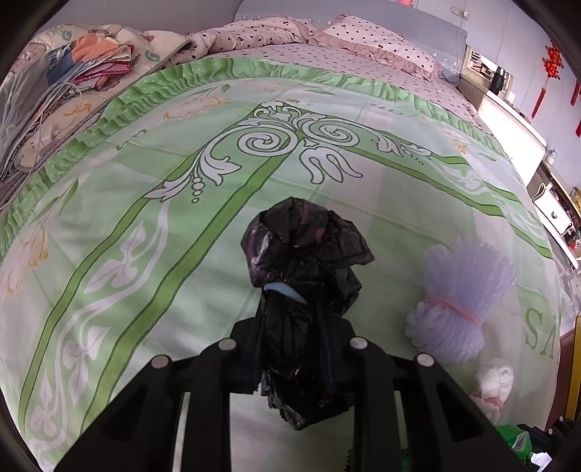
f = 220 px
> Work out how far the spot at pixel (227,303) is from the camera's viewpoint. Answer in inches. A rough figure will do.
~5 in
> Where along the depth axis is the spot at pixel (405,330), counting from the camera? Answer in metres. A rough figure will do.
~0.12 m
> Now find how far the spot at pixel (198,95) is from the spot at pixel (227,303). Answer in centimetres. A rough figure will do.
~41 cm
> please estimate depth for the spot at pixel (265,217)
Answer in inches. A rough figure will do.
~4 in
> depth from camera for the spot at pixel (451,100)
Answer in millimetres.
~566 mm
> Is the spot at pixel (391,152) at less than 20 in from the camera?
Yes
